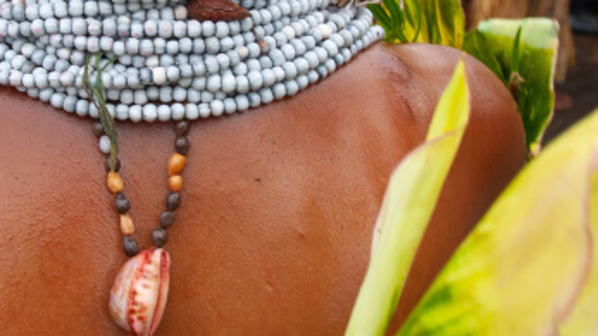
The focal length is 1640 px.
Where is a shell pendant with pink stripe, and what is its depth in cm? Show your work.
Location: (142, 293)
Endpoints: (131, 333), (154, 248)
Size in the image = √((154 - 131)² + (333 - 248)²) = 88 px
Real size ≈ 3.9 cm
Depth = focal length × real size / size in the image = 1640 × 3.9 / 88 = 72.7 cm
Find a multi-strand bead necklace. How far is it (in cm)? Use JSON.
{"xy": [140, 23], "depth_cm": 77.6}
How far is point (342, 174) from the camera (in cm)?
78.7
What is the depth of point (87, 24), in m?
0.775
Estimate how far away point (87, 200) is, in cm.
76.1
